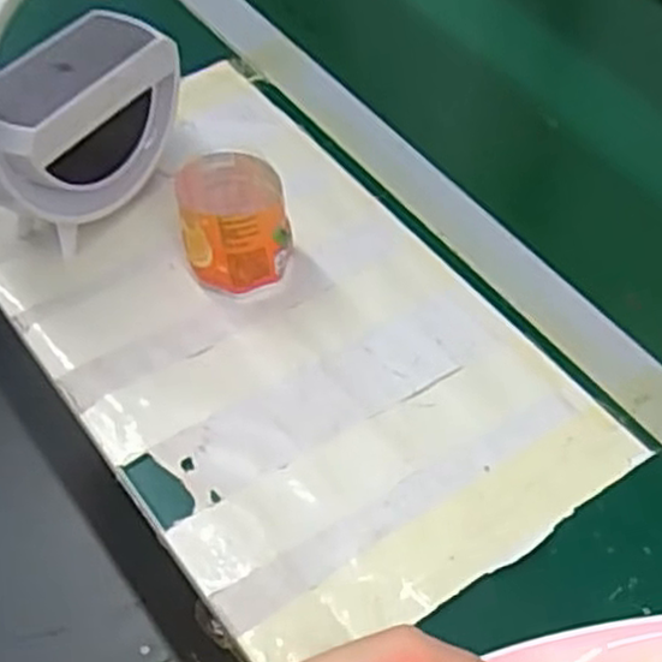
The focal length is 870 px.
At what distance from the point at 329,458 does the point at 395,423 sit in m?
0.04

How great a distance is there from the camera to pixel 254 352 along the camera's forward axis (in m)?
0.52

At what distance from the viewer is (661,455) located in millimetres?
456

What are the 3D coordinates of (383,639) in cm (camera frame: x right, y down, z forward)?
(1.7, 10.1, 27.1)

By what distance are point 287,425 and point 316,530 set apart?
6.7 centimetres

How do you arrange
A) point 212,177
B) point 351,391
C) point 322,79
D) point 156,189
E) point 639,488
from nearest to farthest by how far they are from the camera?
point 639,488 < point 351,391 < point 212,177 < point 156,189 < point 322,79

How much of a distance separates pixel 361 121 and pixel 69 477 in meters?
0.89

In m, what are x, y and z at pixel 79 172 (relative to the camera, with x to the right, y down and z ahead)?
(-0.145, -0.087, 0.558)

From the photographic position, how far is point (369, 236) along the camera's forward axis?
589mm

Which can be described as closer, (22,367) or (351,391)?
(351,391)

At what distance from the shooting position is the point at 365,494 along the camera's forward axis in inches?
17.72

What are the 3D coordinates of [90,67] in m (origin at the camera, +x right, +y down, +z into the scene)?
(-0.132, -0.143, 0.547)

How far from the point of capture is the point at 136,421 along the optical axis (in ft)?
1.60

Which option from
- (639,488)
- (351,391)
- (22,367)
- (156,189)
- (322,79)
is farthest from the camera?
(22,367)

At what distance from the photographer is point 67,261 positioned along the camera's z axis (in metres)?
0.58

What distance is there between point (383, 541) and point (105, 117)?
29.9 centimetres

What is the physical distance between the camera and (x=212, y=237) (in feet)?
1.69

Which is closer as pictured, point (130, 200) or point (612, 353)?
point (612, 353)

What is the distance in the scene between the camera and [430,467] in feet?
1.51

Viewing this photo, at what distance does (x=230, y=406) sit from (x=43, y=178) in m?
0.17

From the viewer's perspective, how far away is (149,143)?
583mm

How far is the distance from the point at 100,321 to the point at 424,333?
194 mm

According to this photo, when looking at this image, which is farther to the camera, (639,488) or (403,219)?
(403,219)
